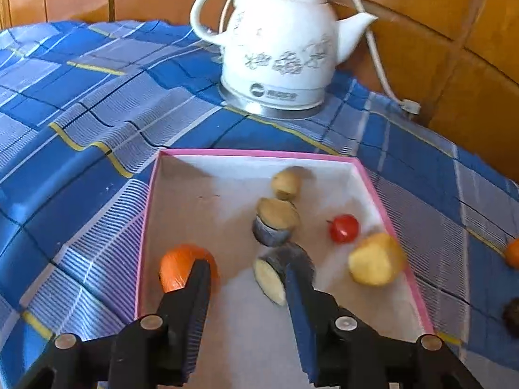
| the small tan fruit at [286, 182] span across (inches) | 1.0 |
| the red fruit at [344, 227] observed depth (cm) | 22.0 |
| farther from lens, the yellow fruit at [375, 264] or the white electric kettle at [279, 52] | white electric kettle |
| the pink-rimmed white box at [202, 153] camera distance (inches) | 9.7 |
